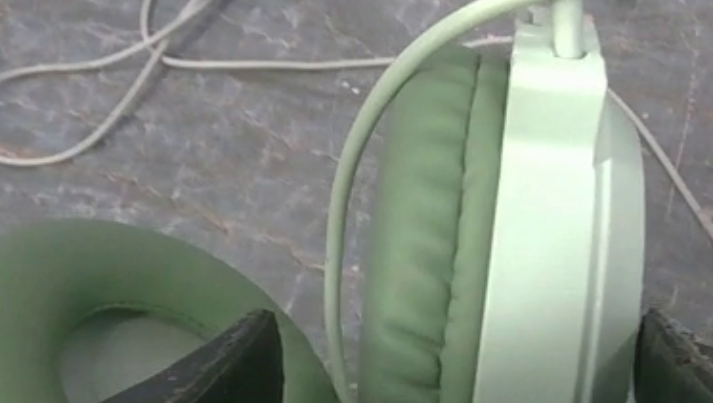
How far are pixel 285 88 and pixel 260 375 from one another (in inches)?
12.94

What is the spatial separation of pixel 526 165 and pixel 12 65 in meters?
0.43

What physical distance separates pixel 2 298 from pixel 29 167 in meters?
0.30

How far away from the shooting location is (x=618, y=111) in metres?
0.14

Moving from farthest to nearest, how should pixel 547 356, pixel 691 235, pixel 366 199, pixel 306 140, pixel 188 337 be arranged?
pixel 306 140 → pixel 366 199 → pixel 691 235 → pixel 188 337 → pixel 547 356

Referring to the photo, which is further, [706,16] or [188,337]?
[706,16]

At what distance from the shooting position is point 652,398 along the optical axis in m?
0.13

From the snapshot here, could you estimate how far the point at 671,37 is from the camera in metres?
0.42

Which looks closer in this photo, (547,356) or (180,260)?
(547,356)

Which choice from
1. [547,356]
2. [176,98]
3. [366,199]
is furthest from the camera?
[176,98]

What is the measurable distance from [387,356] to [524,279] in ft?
0.08

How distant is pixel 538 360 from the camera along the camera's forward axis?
126 mm

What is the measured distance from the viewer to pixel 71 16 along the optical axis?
50.8 centimetres

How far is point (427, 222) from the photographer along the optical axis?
13.2cm

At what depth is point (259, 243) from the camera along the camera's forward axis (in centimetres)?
40.1

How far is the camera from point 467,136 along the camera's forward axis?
0.14 metres

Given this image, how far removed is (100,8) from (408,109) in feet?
1.34

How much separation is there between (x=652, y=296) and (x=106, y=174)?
277 mm

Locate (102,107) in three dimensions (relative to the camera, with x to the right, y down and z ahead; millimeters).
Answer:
(-134, -50, 465)

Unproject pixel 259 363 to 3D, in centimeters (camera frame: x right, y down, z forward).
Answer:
(-1.5, 2.6, 13.2)

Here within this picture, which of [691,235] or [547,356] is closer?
[547,356]

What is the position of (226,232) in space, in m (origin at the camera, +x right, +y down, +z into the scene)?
(-0.061, 0.015, 0.408)

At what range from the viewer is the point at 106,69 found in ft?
1.57
